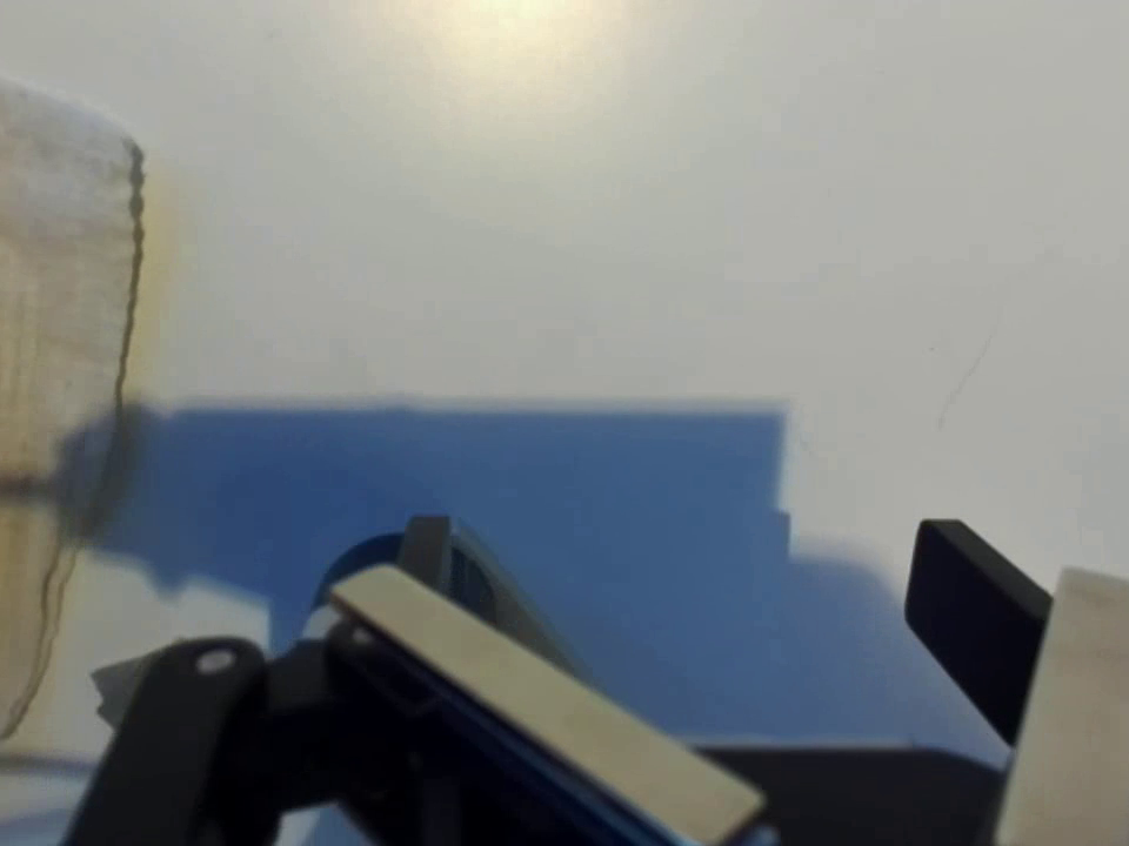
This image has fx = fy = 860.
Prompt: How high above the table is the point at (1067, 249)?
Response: 0.000 m.

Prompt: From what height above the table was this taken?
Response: 0.215 m.

